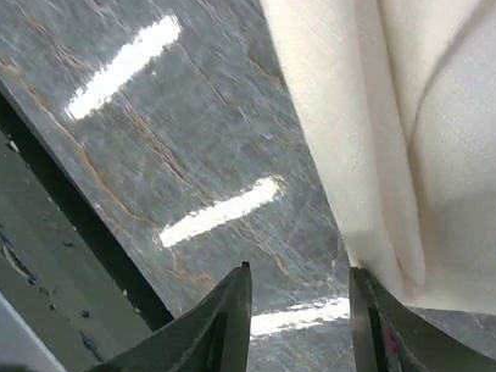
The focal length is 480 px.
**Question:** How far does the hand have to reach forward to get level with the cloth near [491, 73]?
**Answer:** about 2.5 cm

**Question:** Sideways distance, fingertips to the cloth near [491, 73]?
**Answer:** right 5.0 cm

